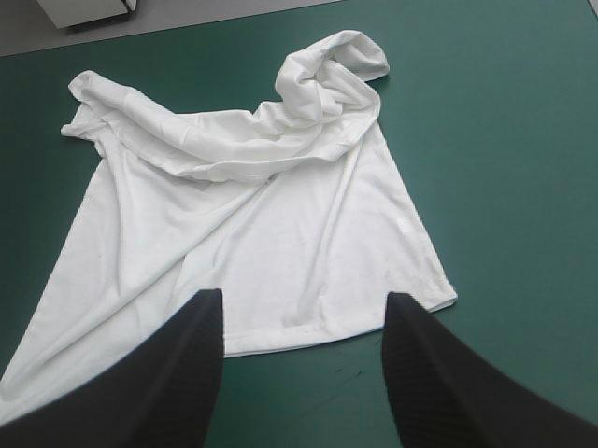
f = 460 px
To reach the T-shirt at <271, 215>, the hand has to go left.
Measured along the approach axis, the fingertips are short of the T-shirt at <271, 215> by 15 in.
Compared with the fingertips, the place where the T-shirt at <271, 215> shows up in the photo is higher.
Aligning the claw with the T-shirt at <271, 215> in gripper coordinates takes 1 in to the left and 5 in down.
